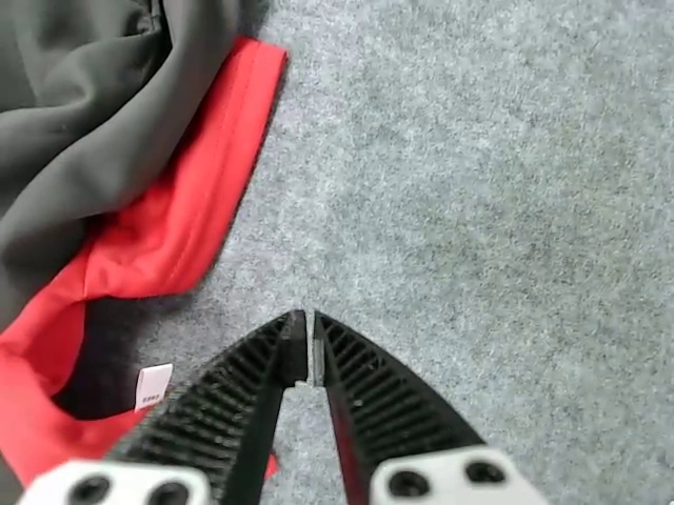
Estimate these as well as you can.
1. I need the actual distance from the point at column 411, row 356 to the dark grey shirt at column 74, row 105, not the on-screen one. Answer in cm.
The vector from the point at column 411, row 356 to the dark grey shirt at column 74, row 105 has a length of 15.2 centimeters.
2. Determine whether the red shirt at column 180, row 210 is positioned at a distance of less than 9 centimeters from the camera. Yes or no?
no
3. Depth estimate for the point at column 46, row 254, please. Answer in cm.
The distance between the lens and the point at column 46, row 254 is 16.6 centimeters.
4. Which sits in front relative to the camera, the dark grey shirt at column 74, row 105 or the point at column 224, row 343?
Out of the dark grey shirt at column 74, row 105 and the point at column 224, row 343, closest to the camera is the dark grey shirt at column 74, row 105.
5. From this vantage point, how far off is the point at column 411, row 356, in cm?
The estimated depth of the point at column 411, row 356 from the camera is 19.1 centimeters.
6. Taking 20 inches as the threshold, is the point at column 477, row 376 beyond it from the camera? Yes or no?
no
